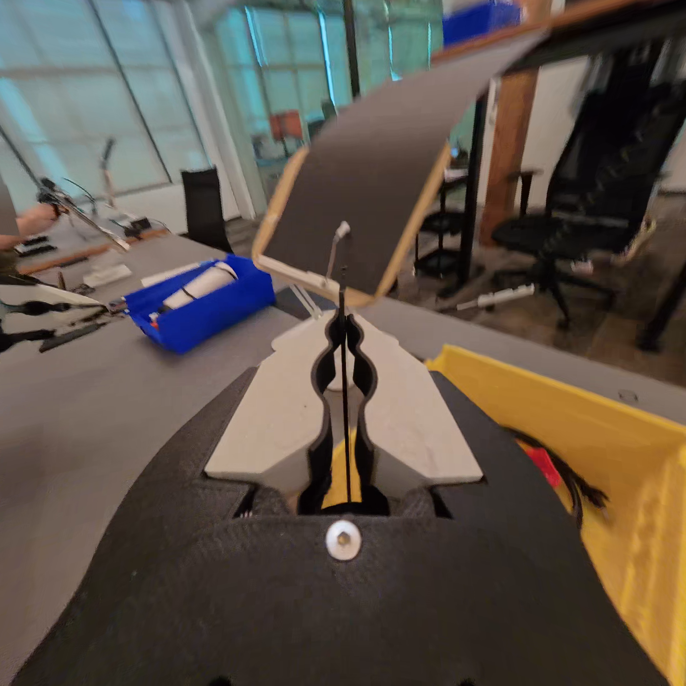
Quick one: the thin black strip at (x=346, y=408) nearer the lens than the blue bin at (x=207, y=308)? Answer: Yes.
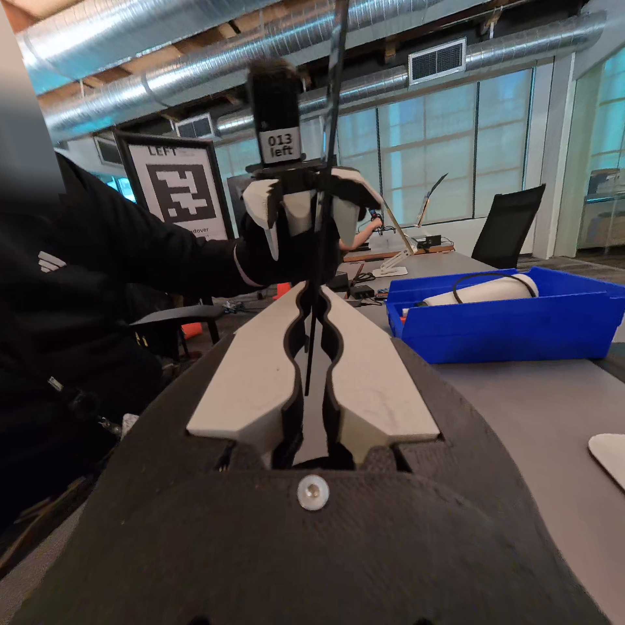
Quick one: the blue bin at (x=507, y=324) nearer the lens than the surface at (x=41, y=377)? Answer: No.
